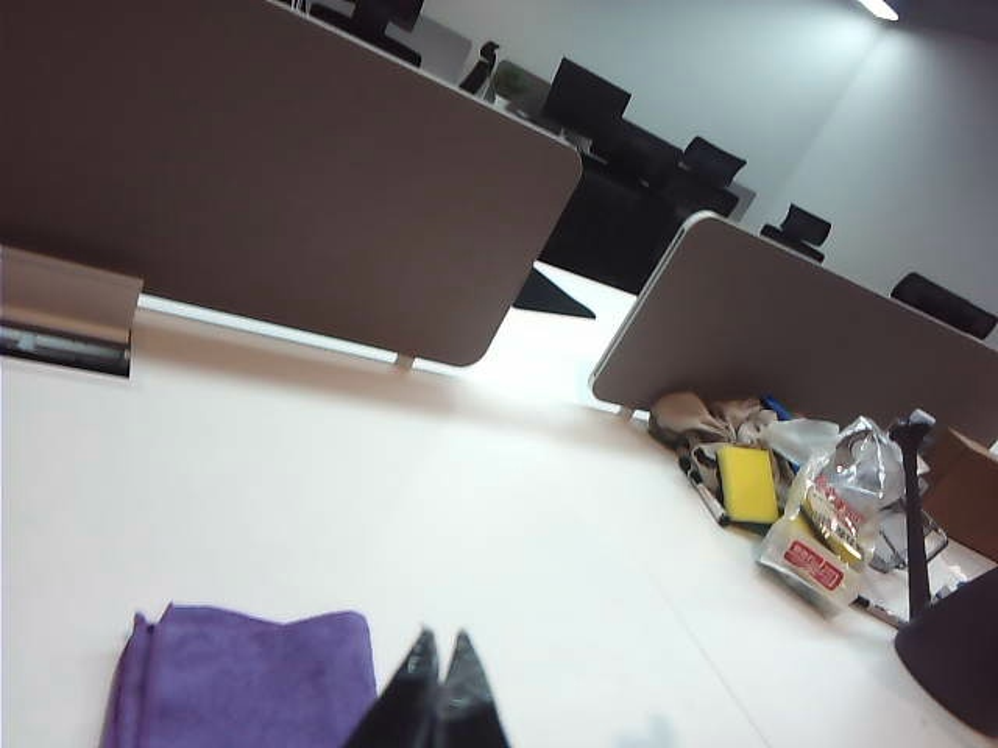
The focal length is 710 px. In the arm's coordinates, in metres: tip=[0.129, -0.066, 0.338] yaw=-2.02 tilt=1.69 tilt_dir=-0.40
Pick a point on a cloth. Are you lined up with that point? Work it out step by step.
Cloth: pixel (206, 678)
Spot straight below the gripper: below the image
Gap right in the image ~ -0.061 m
Gap up in the image ~ 0.248 m
Image right, in the arm's axes = (cos(yaw), sin(yaw)) = (cos(-2.02), sin(-2.02)) = (-0.434, -0.901)
Image up, in the arm's axes = (-sin(yaw), cos(yaw)) = (0.901, -0.434)
Move = gap right * image right + gap up * image up = -0.061 * (-0.434, -0.901) + 0.248 * (0.901, -0.434) = (0.250, -0.053) m
New position = tip + move = (0.129, -0.066) + (0.250, -0.053) = (0.379, -0.119) m
Length of the move = sqrt(0.250**2 + (-0.053)**2) = 0.256 m
Lined up (within 0.02 m)? 0.256 >= 0.02, so no
